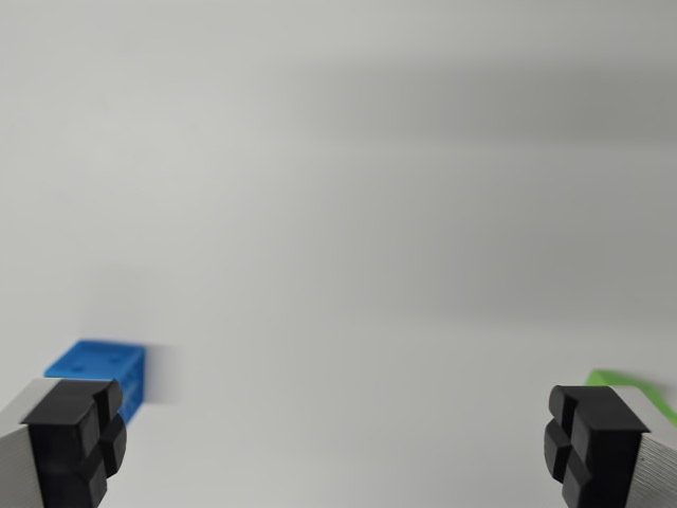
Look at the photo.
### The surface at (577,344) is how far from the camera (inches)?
Roughly 17.2 inches from the viewpoint.

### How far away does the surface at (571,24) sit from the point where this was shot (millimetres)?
Looks like 369 millimetres.

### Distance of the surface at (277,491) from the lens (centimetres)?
Maybe 48.0 centimetres.

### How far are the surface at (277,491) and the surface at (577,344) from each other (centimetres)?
The distance is about 28.7 centimetres.

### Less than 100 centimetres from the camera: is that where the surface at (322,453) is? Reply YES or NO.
YES

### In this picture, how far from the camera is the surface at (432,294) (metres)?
Looks like 0.425 metres.

